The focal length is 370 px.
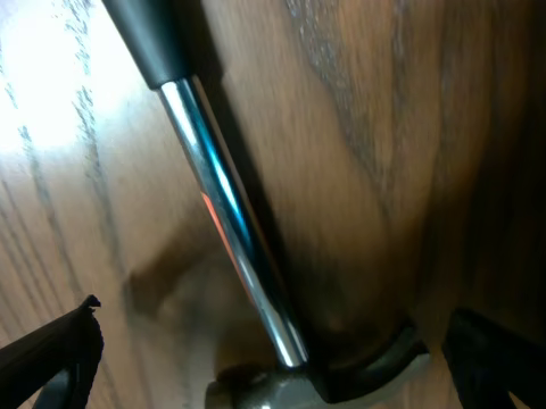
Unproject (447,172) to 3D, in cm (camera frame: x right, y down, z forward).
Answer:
(4.3, -0.8, 9.1)

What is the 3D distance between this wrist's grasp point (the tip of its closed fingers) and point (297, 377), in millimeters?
16

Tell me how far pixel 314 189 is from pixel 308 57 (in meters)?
0.031

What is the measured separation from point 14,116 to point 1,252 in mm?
40

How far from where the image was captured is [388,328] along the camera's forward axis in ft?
0.362

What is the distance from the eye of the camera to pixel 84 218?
9.7cm

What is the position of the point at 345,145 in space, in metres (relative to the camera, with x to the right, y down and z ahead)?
(0.017, -0.014, 0.089)

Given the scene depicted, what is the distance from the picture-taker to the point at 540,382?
6.3cm

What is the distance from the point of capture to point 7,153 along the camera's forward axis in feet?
0.297

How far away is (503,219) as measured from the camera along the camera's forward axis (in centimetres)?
9.6

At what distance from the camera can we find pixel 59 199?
95 mm

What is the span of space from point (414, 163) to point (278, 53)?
0.042m

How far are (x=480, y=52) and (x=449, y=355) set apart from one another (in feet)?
0.238

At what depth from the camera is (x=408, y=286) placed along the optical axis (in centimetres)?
10.4

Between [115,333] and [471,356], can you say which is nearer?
[471,356]

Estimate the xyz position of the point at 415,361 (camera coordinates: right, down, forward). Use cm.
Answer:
(4.0, 4.5, 10.5)

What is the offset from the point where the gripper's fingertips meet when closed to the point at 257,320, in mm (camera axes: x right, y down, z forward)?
(-3, 0, 15)

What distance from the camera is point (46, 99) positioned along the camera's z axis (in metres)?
0.085

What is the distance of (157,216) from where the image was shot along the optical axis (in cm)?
9.7

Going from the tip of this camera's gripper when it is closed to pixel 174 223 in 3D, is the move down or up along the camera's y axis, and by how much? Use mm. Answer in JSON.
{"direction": "up", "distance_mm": 29}

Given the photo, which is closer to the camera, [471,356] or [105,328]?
[471,356]

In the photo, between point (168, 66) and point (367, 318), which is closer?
point (168, 66)

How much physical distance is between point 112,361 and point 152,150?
72 mm

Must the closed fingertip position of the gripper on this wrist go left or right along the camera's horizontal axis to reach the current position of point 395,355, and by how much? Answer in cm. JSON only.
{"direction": "right", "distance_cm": 3.6}

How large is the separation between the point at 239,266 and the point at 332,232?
0.086ft
